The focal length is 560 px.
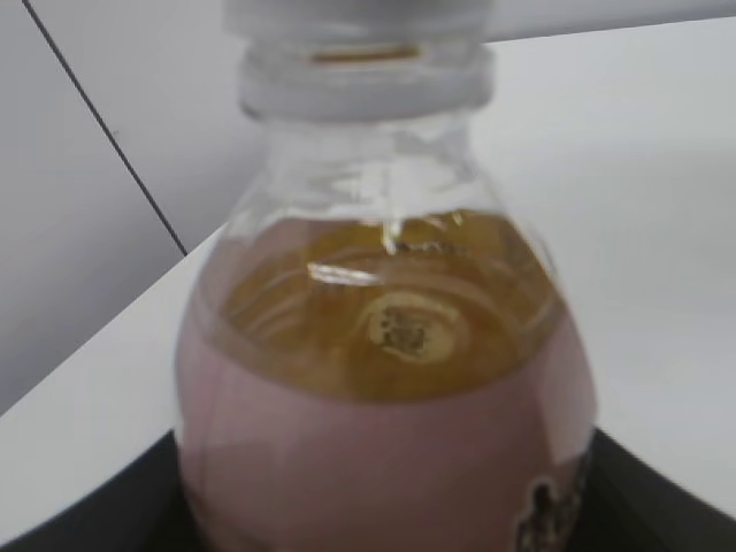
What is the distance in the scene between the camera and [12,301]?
17.24 inches

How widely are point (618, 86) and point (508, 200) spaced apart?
161 millimetres

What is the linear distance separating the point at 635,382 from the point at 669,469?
0.041 metres

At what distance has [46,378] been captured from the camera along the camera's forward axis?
0.382 m

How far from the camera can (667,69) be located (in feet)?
1.469

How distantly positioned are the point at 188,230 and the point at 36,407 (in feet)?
0.759

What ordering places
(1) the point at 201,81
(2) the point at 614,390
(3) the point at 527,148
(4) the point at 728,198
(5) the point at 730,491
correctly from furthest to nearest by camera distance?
(1) the point at 201,81, (3) the point at 527,148, (4) the point at 728,198, (2) the point at 614,390, (5) the point at 730,491

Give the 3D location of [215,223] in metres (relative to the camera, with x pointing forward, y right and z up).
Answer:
(0.576, -0.155, 0.034)

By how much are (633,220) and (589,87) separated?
0.187 m

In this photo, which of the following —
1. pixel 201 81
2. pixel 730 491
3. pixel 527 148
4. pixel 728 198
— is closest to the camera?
pixel 730 491

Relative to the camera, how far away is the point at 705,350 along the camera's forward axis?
0.800 ft

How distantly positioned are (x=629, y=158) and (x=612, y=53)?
0.590 ft

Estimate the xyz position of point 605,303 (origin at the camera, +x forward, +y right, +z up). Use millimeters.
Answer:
(282, 117, -22)

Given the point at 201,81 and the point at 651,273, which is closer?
the point at 651,273

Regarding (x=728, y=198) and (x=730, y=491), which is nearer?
(x=730, y=491)

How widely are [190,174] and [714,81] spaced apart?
445 mm

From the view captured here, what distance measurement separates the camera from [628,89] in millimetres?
443

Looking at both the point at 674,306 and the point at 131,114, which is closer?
the point at 674,306

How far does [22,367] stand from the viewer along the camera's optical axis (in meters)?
0.450

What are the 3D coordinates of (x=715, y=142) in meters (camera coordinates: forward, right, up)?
(0.356, 0.217, 0.072)

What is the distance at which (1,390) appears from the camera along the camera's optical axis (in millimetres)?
439

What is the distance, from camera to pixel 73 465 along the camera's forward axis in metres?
0.309

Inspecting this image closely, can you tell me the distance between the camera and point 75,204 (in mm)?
463
